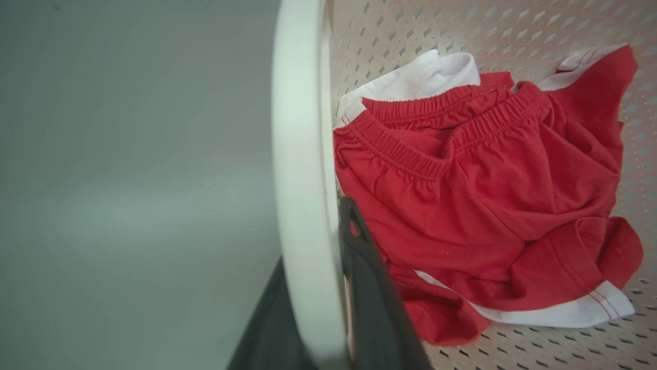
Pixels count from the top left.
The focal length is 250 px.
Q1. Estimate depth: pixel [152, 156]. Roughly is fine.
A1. It's roughly 283 millimeters from the lens.

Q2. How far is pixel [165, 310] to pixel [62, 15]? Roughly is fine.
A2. Roughly 405 millimeters in a straight line.

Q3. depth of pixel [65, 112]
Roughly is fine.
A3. Estimated at 299 millimeters.

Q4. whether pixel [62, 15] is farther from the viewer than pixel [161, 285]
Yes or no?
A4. Yes

